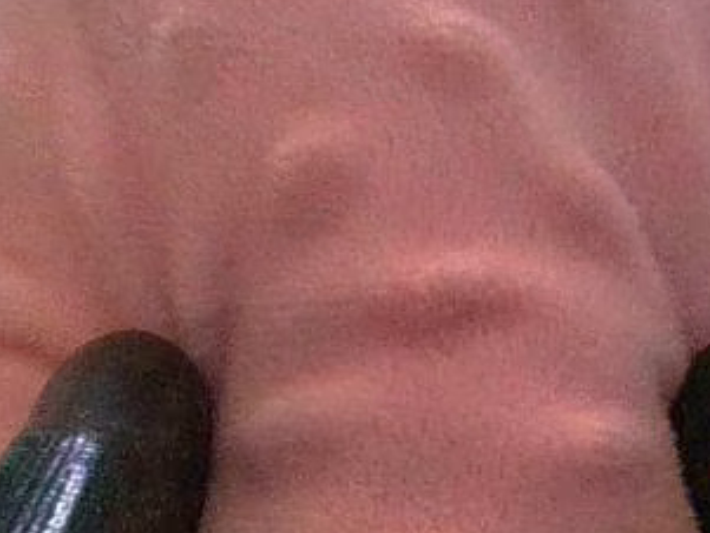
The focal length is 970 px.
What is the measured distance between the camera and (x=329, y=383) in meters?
0.081

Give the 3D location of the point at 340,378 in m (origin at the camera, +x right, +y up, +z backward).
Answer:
(-0.001, -0.009, -0.080)

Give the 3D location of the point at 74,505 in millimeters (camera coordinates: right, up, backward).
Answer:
(-20, -17, -67)

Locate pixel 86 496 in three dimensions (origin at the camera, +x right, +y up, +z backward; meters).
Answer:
(-0.019, -0.016, -0.068)

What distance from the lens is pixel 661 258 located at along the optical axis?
0.093m

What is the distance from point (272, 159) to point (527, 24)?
0.027m

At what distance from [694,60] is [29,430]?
7.3 centimetres

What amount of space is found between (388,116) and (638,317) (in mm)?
29

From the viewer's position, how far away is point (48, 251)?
0.340 ft

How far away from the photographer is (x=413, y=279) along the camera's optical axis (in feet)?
0.267

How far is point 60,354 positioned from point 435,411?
45 millimetres

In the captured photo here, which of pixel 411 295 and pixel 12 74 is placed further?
pixel 12 74

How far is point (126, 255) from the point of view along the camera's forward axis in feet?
0.321

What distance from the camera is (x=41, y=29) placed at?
0.103 metres

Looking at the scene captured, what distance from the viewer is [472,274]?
8.1 cm

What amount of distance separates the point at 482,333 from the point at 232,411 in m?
0.024

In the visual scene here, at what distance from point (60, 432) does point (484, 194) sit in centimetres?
4.0

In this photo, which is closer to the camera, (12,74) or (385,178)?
(385,178)

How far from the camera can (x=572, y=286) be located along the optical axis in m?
0.083

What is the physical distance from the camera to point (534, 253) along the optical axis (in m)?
0.083

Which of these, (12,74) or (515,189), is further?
(12,74)
